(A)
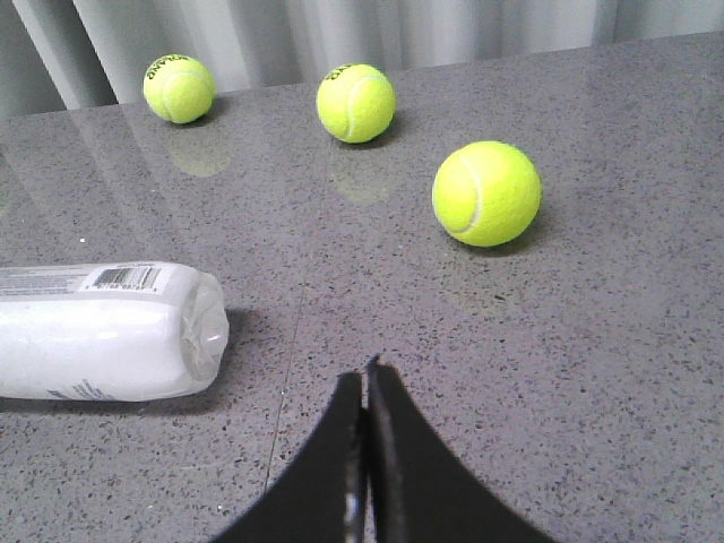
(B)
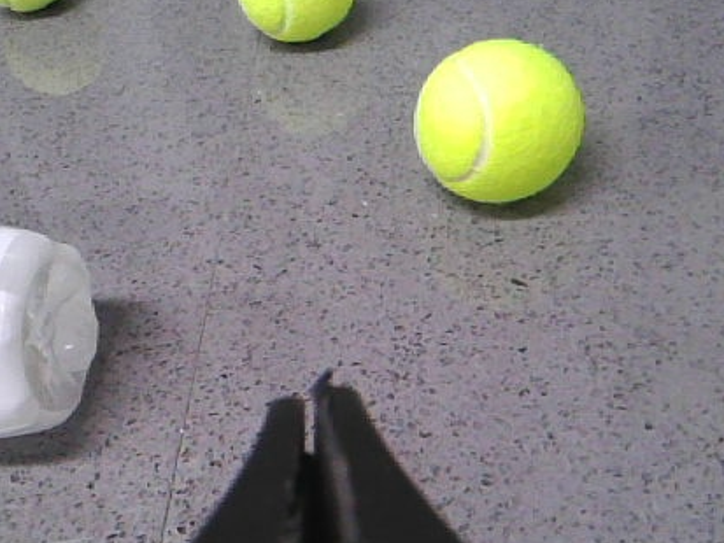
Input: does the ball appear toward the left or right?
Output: right
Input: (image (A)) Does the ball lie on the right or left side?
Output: right
